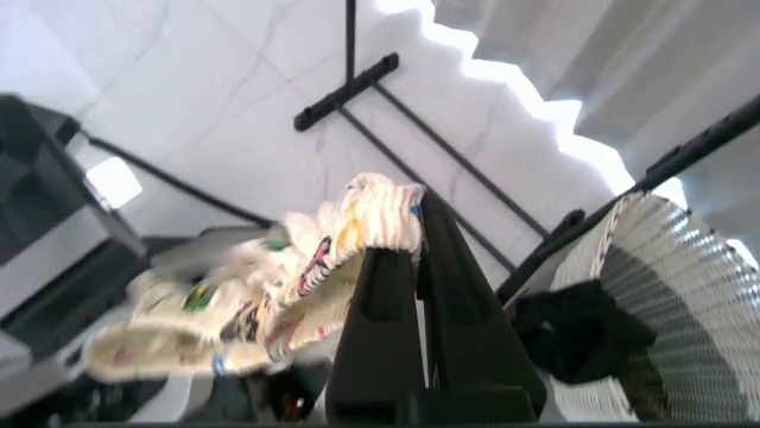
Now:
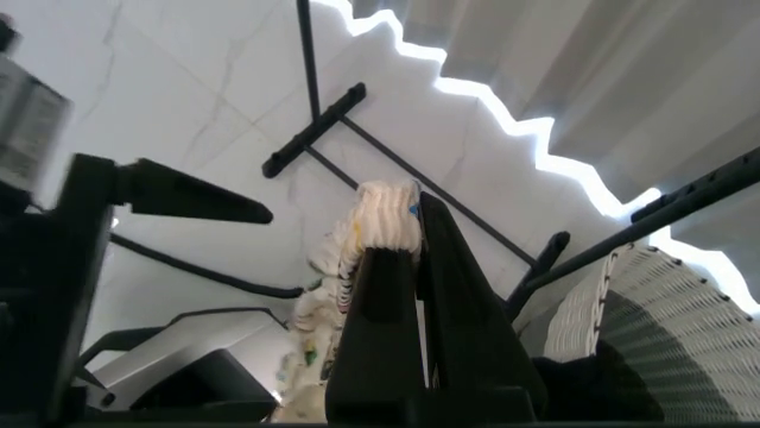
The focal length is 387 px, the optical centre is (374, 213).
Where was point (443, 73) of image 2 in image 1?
[474, 53]
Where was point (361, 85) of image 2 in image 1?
[395, 54]
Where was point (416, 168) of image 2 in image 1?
[440, 136]
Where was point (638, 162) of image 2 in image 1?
[660, 150]
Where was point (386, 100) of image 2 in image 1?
[418, 72]
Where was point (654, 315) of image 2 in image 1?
[661, 274]
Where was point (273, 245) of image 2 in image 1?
[296, 191]
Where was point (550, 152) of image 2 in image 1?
[576, 132]
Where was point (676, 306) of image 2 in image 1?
[683, 262]
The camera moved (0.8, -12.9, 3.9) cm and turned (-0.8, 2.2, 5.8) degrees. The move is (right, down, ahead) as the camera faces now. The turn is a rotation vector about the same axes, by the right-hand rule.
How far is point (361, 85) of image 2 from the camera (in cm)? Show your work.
Same point in image 1: (395, 54)
Lens distortion: small
With the camera's turn undone = (395, 54) rotated by (0.8, -2.2, -5.8) degrees = (364, 47)
Disparity in y = 47 - 85 = -38 px
Pixels from centre = 47 - 213 = -166 px
Depth = (focal length * move down - pixels from centre * move ahead) / disparity = (387 * (-12.9) - (-166) * 3.9) / (-38) = (-4992.3 - (-647.4)) / (-38) = -4344.9 / (-38) = 114.3 cm
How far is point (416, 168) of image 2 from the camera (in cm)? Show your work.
Same point in image 1: (440, 136)
Lens distortion: small
With the camera's turn undone = (440, 136) rotated by (0.8, -2.2, -5.8) degrees = (417, 125)
Disparity in y = 125 - 168 = -43 px
Pixels from centre = 125 - 213 = -88 px
Depth = (focal length * move down - pixels from centre * move ahead) / disparity = (387 * (-12.9) - (-88) * 3.9) / (-43) = (-4992.3 - (-343.2)) / (-43) = -4649.1 / (-43) = 108.1 cm
